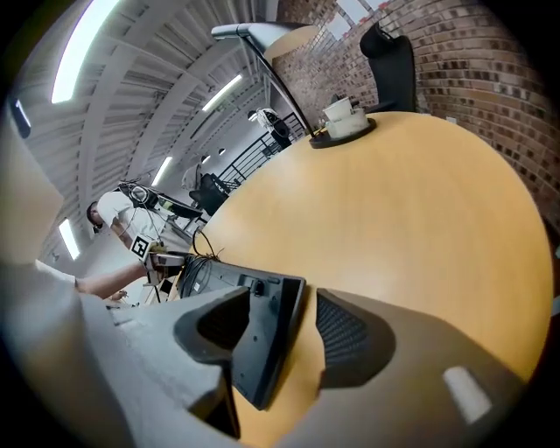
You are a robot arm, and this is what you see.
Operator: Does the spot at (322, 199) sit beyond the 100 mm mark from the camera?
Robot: yes
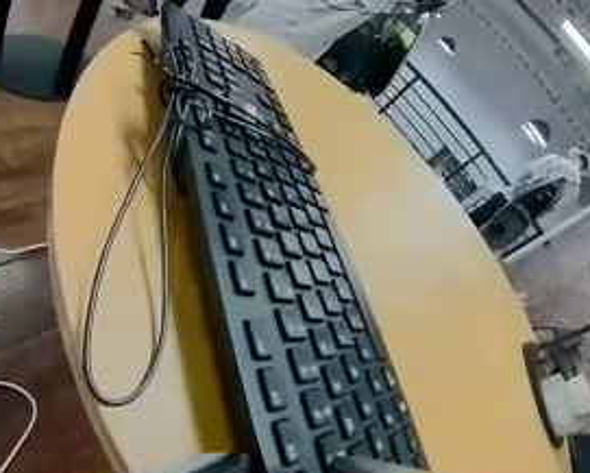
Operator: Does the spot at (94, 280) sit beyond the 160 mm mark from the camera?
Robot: no
